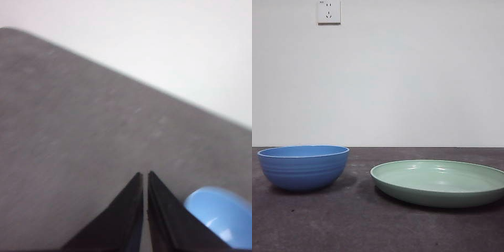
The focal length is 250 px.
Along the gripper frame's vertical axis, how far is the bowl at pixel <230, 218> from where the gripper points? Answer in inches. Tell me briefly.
Just 6.9 inches down.
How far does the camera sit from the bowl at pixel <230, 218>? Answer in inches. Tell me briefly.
The camera is 13.5 inches from the bowl at pixel <230, 218>.
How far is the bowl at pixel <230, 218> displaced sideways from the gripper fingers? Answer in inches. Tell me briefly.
Best guess: 4.5 inches to the right.
